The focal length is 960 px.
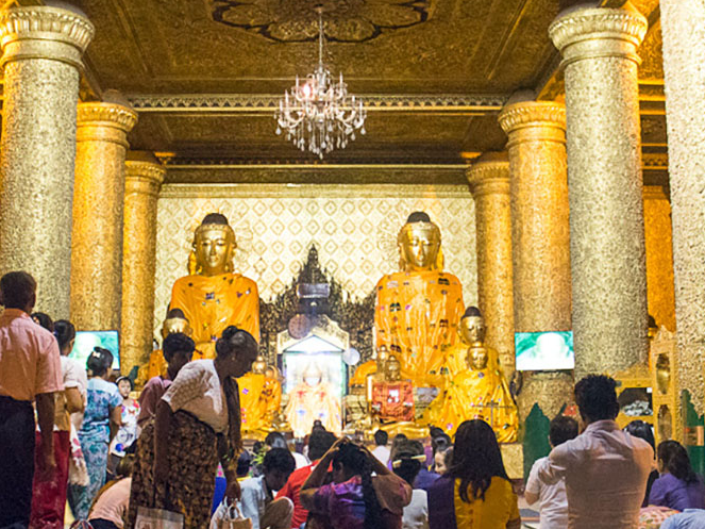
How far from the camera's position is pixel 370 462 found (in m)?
4.47

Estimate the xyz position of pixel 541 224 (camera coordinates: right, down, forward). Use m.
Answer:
(2.35, -0.50, 11.90)

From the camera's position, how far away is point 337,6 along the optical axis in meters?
10.5

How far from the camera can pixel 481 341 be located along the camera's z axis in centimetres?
1173

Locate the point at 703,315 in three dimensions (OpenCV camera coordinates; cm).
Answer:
(234, 34, 637)

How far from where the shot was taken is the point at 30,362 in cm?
431

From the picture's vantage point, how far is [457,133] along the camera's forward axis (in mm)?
14805

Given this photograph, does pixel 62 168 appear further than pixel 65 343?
Yes

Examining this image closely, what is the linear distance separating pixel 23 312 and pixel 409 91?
30.8 ft

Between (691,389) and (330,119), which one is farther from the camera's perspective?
(330,119)

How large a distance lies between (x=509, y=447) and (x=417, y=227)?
3.74 meters

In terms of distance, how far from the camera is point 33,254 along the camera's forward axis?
8.98 meters

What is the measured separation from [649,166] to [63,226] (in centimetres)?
1106

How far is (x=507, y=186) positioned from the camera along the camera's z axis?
49.9ft

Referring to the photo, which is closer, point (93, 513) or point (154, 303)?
point (93, 513)

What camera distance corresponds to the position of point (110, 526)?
5.44m

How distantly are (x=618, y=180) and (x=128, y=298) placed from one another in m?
8.08

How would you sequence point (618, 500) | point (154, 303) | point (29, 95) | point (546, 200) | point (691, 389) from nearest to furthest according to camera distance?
1. point (618, 500)
2. point (691, 389)
3. point (29, 95)
4. point (546, 200)
5. point (154, 303)

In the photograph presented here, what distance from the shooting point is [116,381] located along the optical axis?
7510mm

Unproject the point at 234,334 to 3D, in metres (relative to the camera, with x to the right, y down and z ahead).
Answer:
(-0.55, 0.33, 4.48)

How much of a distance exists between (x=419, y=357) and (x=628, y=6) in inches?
210

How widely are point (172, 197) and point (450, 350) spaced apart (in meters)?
6.62

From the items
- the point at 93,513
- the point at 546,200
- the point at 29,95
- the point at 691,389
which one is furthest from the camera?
the point at 546,200
